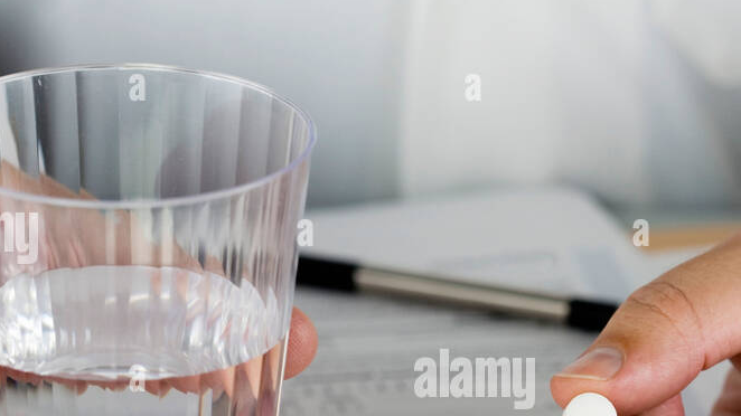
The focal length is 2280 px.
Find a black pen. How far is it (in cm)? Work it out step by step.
Pixel: (451, 293)
Edges: (298, 267), (609, 317)
Size in the image = √((609 - 298)² + (317 - 267)²) = 315 px
Physical size ≈ 8.4 cm
Depth = focal length · physical size / size in the image = 2280 · 8.4 / 315 = 60.8 cm
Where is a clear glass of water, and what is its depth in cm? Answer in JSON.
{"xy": [130, 322], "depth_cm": 41.4}
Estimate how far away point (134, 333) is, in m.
0.416
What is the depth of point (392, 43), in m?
0.655
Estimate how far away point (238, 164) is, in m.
0.437
